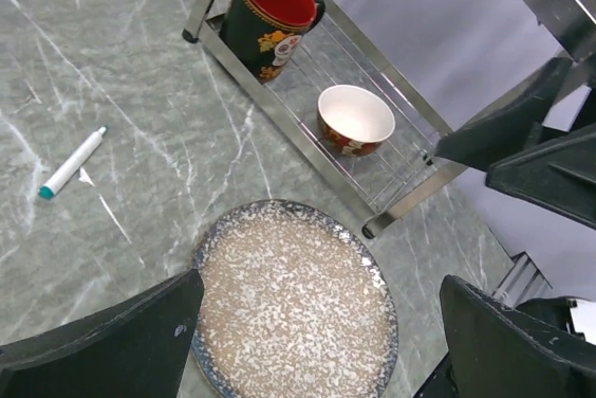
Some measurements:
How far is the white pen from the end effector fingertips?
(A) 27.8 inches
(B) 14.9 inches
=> (B)
